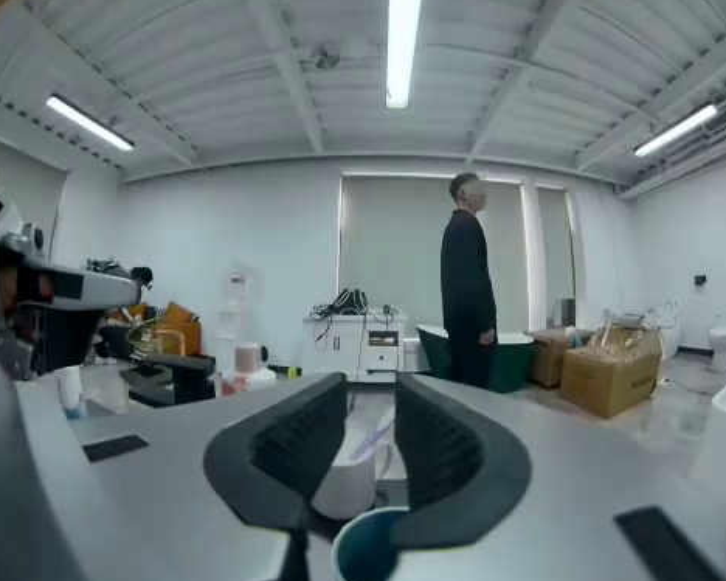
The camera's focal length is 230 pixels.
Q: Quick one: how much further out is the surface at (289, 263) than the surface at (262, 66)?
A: around 5.5 feet
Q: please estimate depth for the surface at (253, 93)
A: around 6.3 feet
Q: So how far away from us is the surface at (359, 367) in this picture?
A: around 8.4 feet
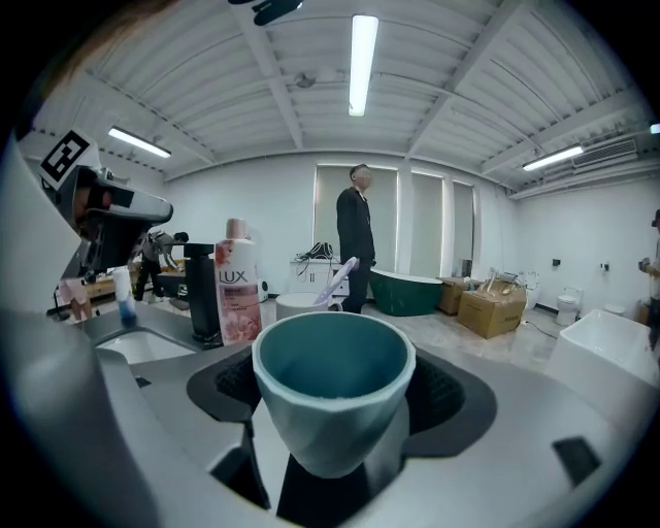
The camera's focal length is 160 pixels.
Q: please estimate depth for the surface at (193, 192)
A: around 9.9 feet
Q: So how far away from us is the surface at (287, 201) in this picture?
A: around 10.1 feet
